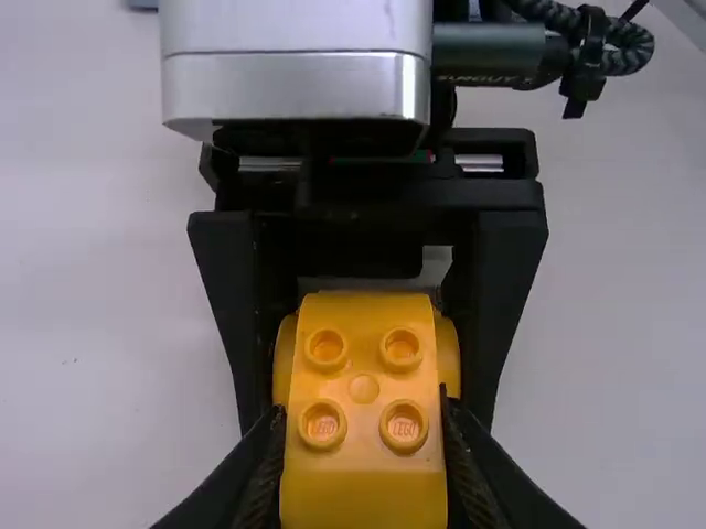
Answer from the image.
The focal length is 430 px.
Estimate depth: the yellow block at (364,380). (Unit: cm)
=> 9
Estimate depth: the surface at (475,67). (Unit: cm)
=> 9
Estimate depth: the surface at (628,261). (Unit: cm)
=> 20
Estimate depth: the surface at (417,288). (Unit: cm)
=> 18
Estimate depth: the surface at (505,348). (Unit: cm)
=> 11
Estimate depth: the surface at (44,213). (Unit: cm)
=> 21
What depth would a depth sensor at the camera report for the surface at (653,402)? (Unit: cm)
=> 15
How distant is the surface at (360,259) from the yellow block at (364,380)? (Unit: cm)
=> 7
